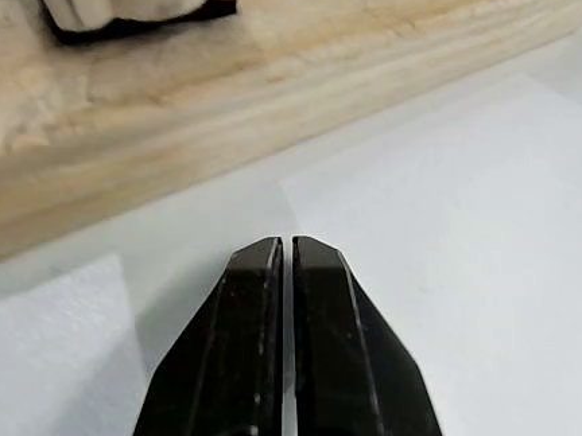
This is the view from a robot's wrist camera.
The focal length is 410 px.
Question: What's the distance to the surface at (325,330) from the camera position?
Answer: 6 cm

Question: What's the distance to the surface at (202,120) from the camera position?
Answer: 9 cm

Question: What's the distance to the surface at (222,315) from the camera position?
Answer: 7 cm

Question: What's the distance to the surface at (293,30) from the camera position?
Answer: 10 cm

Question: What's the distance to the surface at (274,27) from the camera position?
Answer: 10 cm

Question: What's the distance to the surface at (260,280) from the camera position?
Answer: 8 cm

